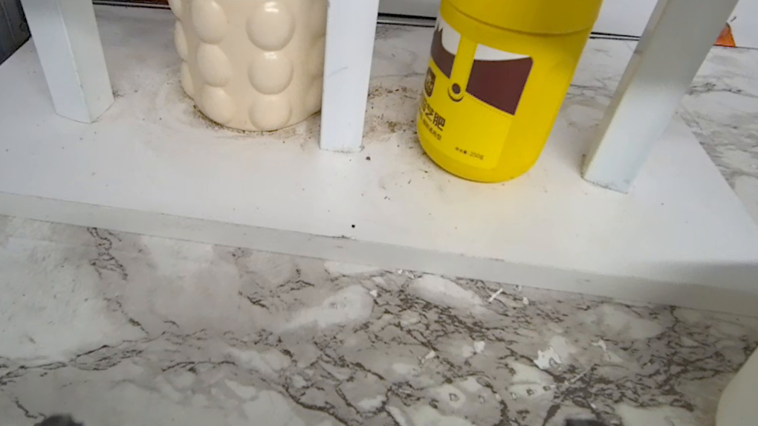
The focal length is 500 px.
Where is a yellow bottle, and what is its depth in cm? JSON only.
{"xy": [518, 2], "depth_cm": 21.5}
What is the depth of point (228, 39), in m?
0.260
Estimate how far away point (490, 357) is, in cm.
22.1
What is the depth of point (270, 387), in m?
0.206
